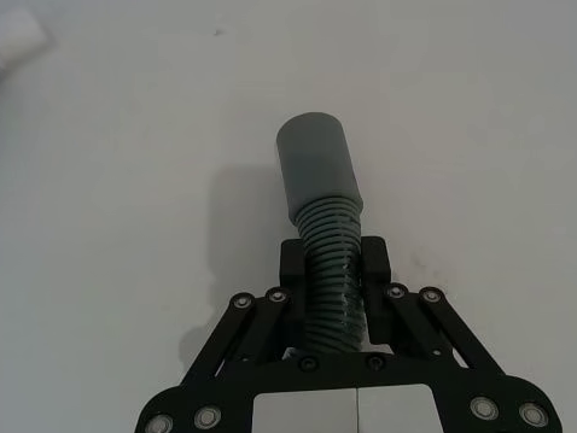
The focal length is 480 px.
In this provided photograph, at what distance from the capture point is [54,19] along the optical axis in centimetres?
24.2

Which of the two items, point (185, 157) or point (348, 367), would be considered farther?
point (185, 157)

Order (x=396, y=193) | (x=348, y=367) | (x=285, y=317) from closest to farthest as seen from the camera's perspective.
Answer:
(x=348, y=367)
(x=285, y=317)
(x=396, y=193)

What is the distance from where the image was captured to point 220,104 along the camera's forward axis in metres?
0.21

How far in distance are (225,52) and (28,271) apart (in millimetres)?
127

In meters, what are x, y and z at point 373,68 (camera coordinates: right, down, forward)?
(0.039, -0.068, 0.215)

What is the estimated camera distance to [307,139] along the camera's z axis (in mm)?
180

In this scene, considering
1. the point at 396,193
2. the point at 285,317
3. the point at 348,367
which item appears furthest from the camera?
the point at 396,193

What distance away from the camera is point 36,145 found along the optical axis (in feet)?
0.69

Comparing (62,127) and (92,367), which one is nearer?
(92,367)

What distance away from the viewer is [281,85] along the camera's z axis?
0.21 m

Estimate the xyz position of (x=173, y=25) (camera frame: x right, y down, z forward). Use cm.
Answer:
(-5.7, -9.4, 23.4)

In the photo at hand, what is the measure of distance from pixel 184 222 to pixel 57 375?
6.9 centimetres

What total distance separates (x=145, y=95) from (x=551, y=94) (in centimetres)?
18.2

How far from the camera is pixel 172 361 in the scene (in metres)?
0.17

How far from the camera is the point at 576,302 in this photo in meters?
0.17

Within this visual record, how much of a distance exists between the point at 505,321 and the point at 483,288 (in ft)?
0.04

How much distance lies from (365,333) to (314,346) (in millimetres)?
19

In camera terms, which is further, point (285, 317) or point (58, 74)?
point (58, 74)

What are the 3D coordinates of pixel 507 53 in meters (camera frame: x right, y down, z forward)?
(0.102, -0.076, 0.214)

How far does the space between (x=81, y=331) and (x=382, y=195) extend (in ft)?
0.41

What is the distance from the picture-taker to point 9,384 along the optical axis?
0.557 feet

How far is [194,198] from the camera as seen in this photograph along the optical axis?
0.638 ft
